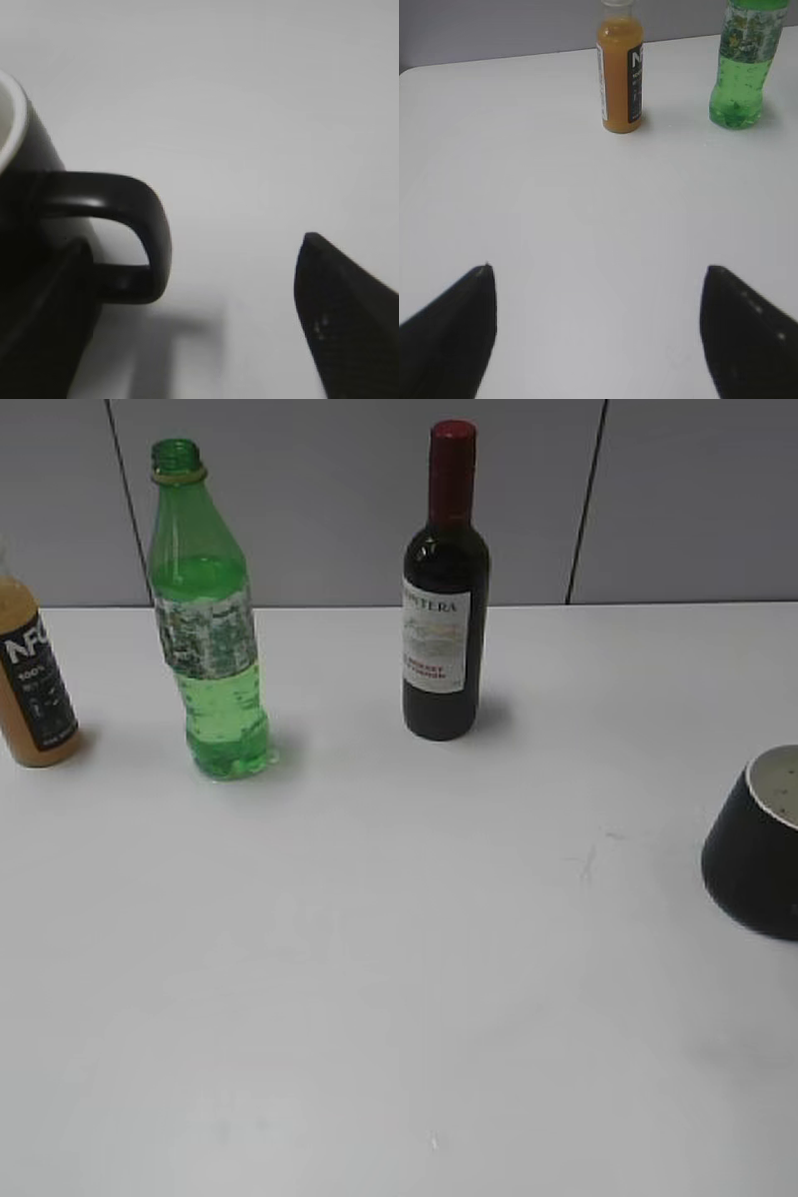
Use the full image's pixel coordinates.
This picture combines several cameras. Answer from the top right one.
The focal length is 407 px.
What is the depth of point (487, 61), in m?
0.603
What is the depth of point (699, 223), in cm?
38.4
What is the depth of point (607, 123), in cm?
48.0
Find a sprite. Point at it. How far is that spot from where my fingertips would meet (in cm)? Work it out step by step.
Where the fingertips would meet: pixel (597, 298), depth ≈ 12.0 cm
Sprite: pixel (745, 68), depth ≈ 41.1 cm
Ahead = object depth - fingertip depth = 41.1 - 12.0 = 29.1 cm
Right of the fingertips ≈ 15.3 cm
Down from the fingertips ≈ -15.3 cm
Total distance = √(ahead² + right² + down²) = √(29.1² + 15.3² + (-15.3)²) = 36.3 cm
